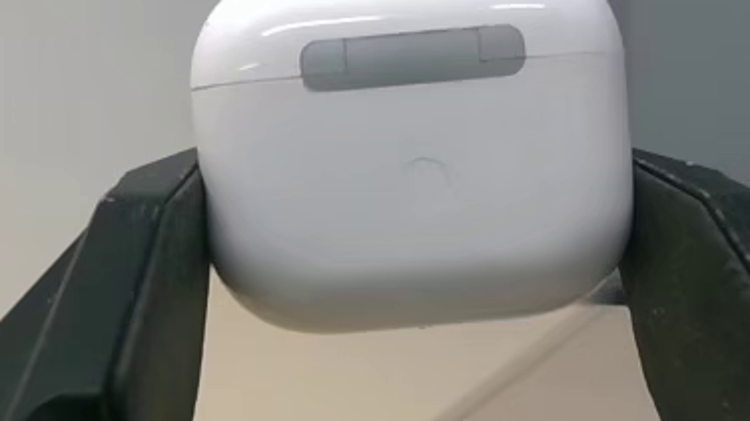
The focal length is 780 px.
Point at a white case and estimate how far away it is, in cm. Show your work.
Position in the image: (411, 116)
Opposite edges: (201, 158), (624, 123)
Size in pixels = √((624 − 201)² + (158 − 123)²) = 424 px
True size ≈ 4.8 cm
Depth = focal length × true size / size in pixels = 780 × 4.8 / 424 = 8.8 cm
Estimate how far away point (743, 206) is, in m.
0.08
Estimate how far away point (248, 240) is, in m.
0.09
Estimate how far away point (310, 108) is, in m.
0.09
